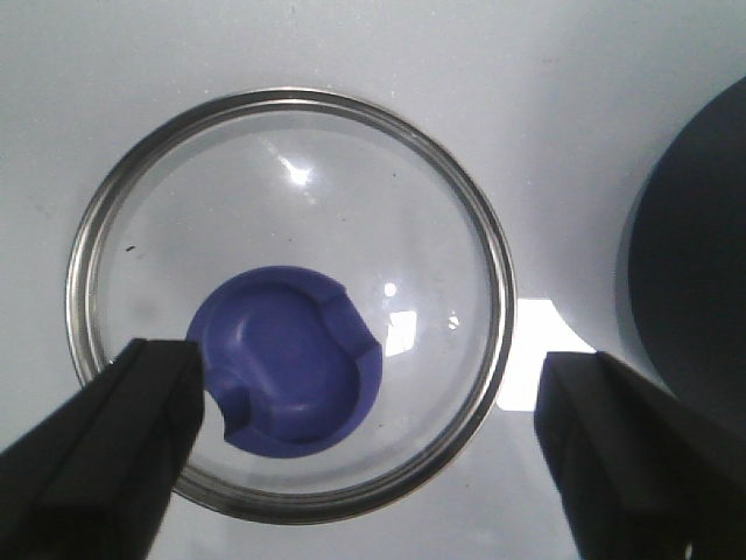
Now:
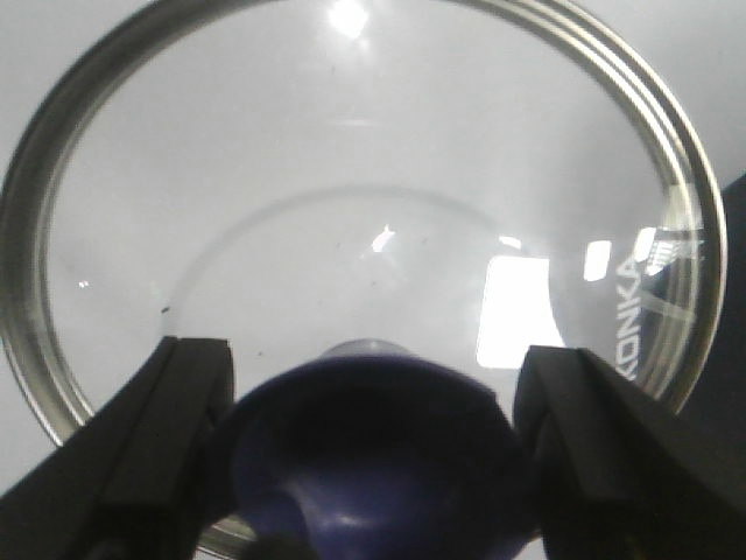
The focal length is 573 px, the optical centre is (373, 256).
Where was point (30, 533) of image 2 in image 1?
on the gripper
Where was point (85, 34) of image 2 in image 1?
out of view
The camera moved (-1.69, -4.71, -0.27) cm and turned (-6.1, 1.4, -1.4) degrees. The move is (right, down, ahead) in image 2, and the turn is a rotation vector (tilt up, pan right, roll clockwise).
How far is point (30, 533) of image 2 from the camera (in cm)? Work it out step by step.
Same point in image 1: it moves with the camera, so can't triangulate
Depth by eye ~ 6.5 cm
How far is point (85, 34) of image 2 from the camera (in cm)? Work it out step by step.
Same point in image 1: out of view, so can't triangulate
Depth by eye ~ 18.6 cm
